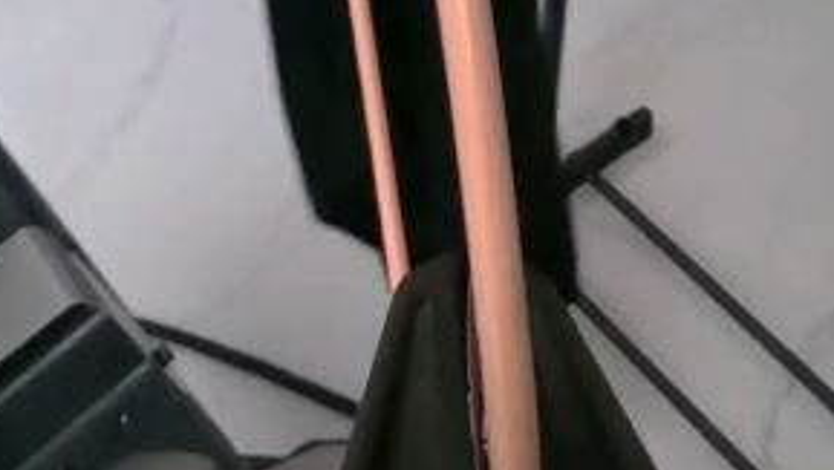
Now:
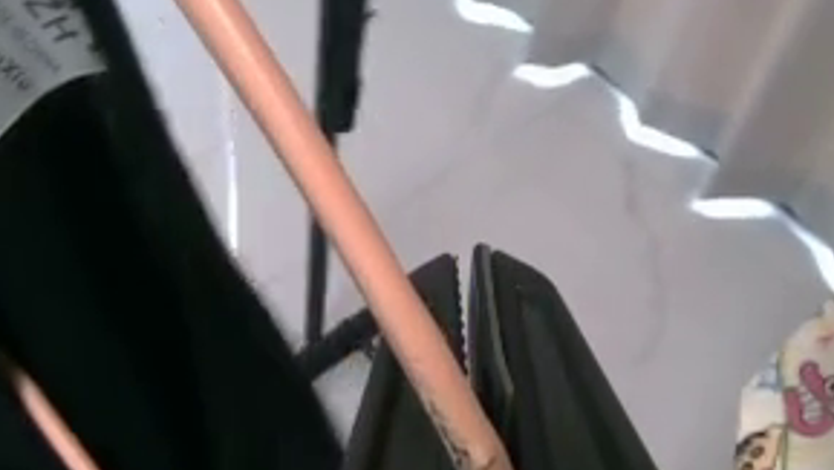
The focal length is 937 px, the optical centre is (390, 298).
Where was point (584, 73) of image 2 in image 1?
out of view
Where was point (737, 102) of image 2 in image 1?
out of view
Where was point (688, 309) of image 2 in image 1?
out of view
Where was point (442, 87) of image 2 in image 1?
out of view
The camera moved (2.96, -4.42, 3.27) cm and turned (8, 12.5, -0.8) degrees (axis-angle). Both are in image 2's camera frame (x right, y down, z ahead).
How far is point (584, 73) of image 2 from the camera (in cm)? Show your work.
Match in image 1: out of view, so can't triangulate
Depth: about 163.7 cm
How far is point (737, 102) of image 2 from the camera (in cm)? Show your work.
Match in image 1: out of view, so can't triangulate
Depth: about 141.2 cm
